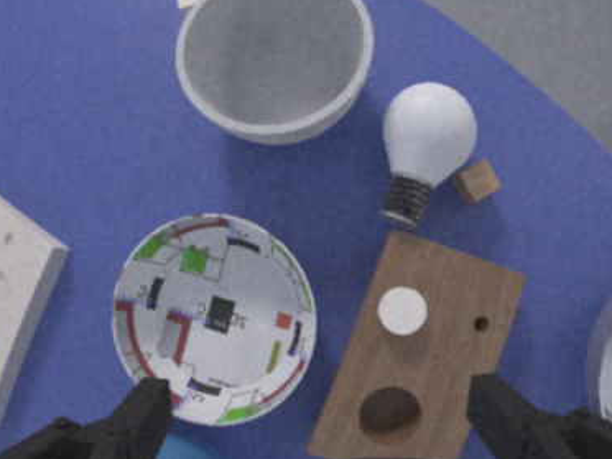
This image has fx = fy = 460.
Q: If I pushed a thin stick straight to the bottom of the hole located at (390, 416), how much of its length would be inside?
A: about 1.0 inches
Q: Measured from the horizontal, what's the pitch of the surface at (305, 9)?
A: about 74 degrees
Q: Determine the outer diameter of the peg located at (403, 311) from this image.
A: about 1.0 inches
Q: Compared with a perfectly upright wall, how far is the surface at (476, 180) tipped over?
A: about 89 degrees
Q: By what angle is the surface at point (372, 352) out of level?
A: about 0 degrees
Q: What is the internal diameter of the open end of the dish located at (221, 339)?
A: about 4.8 inches
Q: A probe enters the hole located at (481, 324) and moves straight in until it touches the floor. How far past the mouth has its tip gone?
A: about 0.6 inches
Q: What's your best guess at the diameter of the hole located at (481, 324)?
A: about 0.4 inches
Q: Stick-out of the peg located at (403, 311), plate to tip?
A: about 0.5 inches
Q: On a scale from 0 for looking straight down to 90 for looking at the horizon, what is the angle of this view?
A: about 8 degrees
